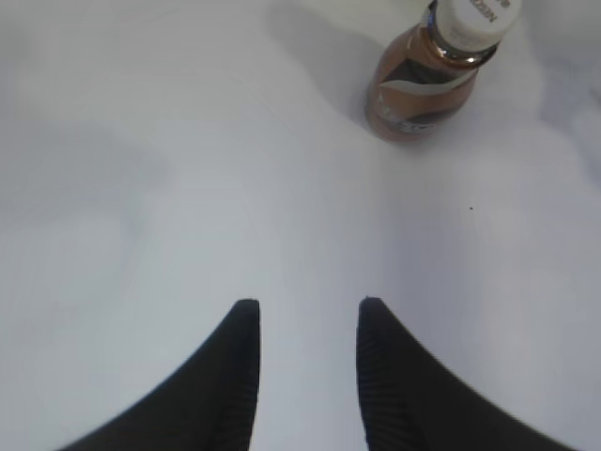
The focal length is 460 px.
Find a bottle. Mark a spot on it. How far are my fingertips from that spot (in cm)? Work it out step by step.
Where the fingertips would meet: pixel (309, 331), depth: about 12.0 cm
Bottle: pixel (424, 79), depth: about 24.3 cm
Ahead = object depth - fingertip depth = 24.3 - 12.0 = 12.3 cm
Right of the fingertips: about 6.2 cm
Down from the fingertips: about -10.0 cm
Total distance = sqrt(ahead^2 + right^2 + down^2) = sqrt(12.3^2 + 6.2^2 + (-10.0)^2) = 17.0 cm
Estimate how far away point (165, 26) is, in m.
0.36
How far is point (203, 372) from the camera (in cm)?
8.3
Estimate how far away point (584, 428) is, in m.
0.34
